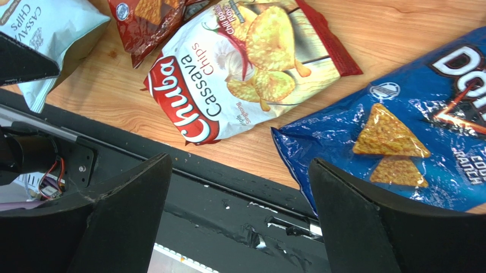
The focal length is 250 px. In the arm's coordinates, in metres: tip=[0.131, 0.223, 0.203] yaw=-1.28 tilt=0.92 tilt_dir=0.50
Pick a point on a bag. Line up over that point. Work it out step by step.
Bag: pixel (238, 69)
Going straight down, the gripper lands at: (275, 150)
Offset right in the image ≈ -0.042 m
Offset up in the image ≈ 0.101 m
Image right, in the arm's axes = (cos(yaw), sin(yaw)) = (cos(-1.28), sin(-1.28)) = (0.287, -0.958)
Image up, in the arm's axes = (-sin(yaw), cos(yaw)) = (0.958, 0.287)
Move = offset right × image right + offset up × image up = -0.042 × (0.287, -0.958) + 0.101 × (0.958, 0.287) = (0.085, 0.069) m
New position = tip + move = (0.131, 0.223) + (0.085, 0.069) = (0.216, 0.292) m
Distance to move = √(0.085² + 0.069²) = 0.109 m
Lined up already (within 0.02 m)? 0.109 ≥ 0.02, so no
